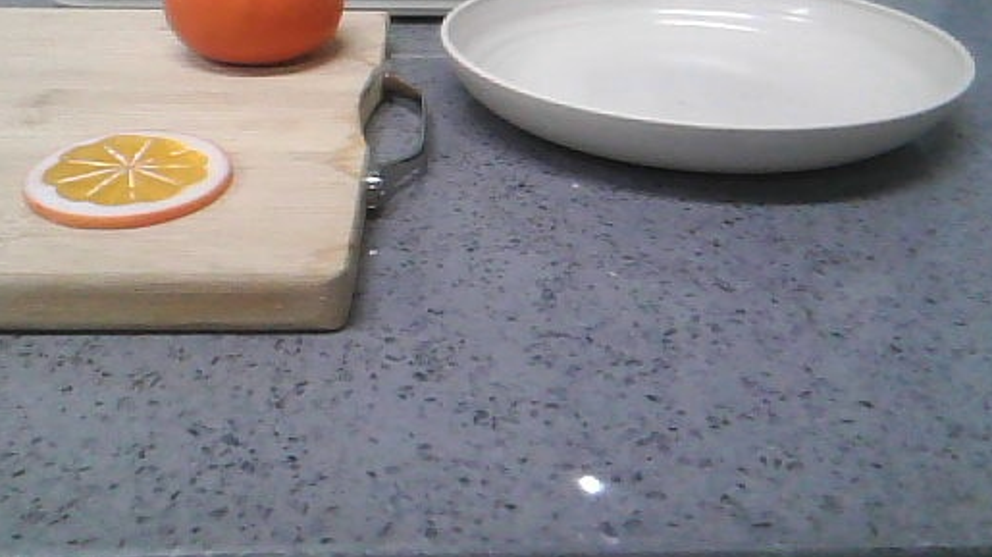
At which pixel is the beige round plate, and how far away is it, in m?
(825, 68), 0.406 m
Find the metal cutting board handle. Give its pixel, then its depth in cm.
(384, 85), 38.0 cm
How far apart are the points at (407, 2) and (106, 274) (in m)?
0.284
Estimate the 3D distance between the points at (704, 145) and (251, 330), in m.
0.147
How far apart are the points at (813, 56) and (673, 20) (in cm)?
6.8
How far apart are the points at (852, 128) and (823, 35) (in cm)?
14.7
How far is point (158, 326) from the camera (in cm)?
23.3
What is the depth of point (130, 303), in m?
0.232
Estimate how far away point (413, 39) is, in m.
0.490
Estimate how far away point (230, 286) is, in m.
0.230
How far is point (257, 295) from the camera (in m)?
0.231
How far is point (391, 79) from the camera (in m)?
0.382
